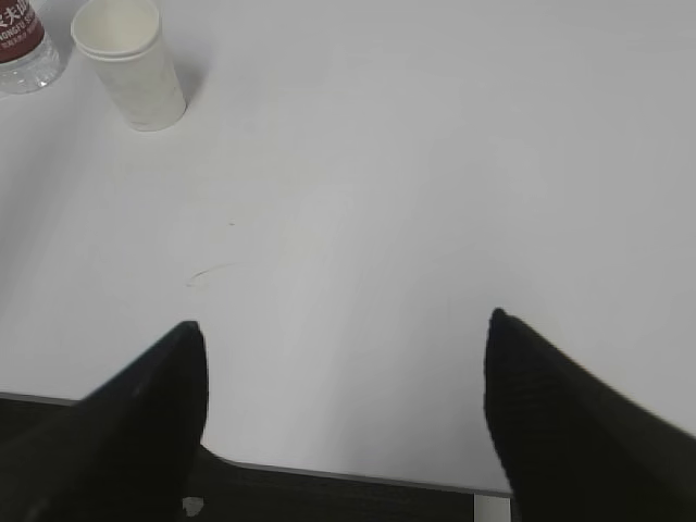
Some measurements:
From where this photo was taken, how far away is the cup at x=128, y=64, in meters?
0.392 m
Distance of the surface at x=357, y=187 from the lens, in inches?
16.8 in
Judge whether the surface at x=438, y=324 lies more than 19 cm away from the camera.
yep
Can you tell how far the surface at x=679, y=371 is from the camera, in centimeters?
34.0 cm
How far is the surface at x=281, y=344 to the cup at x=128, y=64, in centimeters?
23.2 cm
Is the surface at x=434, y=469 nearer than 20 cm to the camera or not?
nope
